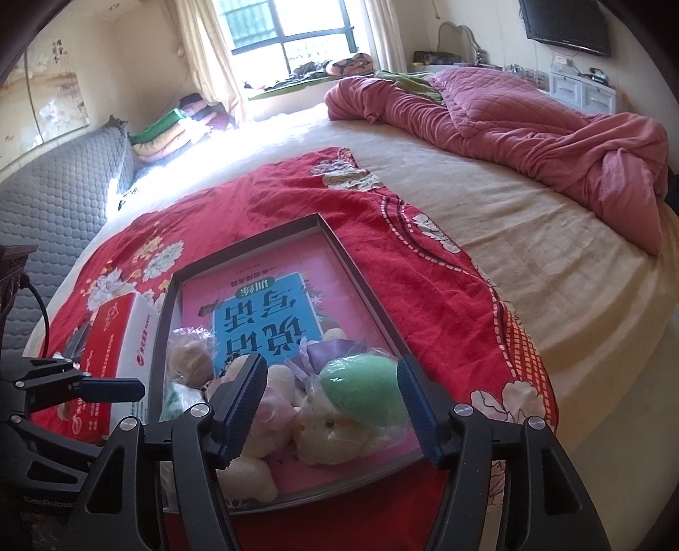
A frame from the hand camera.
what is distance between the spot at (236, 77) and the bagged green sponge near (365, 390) roughly 276.0 cm
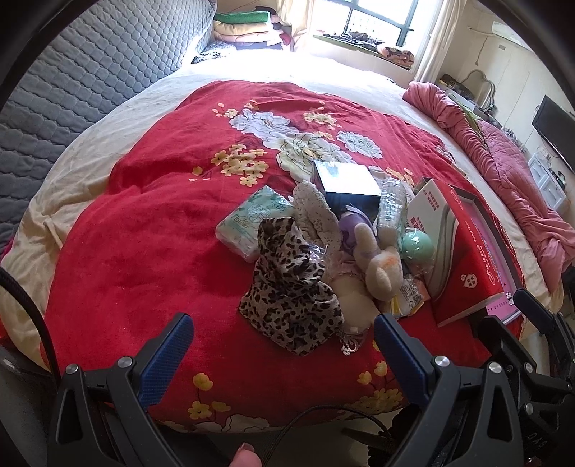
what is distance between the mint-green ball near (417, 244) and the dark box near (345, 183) roughly 10.6 cm
